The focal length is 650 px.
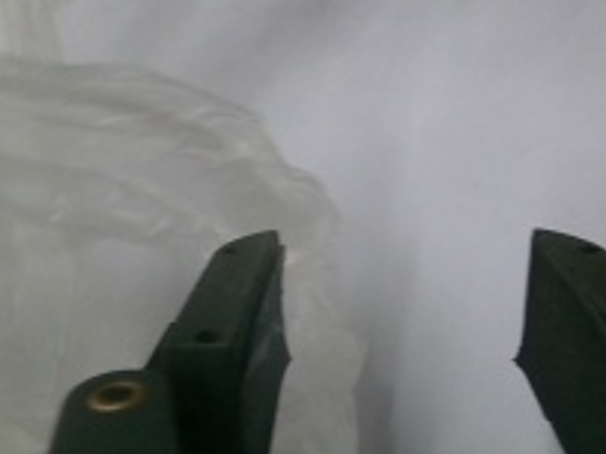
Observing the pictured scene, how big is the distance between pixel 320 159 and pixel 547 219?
0.210 ft

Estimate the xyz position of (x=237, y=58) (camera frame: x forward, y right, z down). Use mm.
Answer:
(215, -21, -55)

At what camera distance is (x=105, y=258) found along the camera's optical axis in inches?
7.16

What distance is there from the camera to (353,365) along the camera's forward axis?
14.7 centimetres

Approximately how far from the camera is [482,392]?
139mm

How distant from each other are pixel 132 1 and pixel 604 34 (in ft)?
0.53

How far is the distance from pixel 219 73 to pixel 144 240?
63 mm

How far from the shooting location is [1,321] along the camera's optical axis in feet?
0.58

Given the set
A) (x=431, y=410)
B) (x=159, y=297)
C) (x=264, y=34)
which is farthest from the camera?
(x=264, y=34)

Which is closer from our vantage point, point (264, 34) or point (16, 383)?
point (16, 383)

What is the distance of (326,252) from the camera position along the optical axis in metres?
0.17

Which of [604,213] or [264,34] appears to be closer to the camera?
[604,213]

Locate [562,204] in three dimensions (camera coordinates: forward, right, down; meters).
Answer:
(0.163, 0.067, -0.006)

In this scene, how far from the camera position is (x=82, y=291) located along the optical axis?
0.18m

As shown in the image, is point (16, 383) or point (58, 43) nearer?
point (16, 383)

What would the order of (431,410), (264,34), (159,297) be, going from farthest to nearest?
1. (264,34)
2. (159,297)
3. (431,410)

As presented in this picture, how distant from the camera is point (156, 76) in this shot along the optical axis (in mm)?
215

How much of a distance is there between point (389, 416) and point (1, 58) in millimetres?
187

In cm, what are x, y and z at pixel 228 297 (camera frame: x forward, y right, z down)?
(8.3, -0.9, 0.9)

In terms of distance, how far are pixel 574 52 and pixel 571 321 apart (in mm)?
136

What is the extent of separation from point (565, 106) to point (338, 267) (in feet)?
0.27

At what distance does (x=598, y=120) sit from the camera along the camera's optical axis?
0.576 ft

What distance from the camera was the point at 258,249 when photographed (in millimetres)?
95
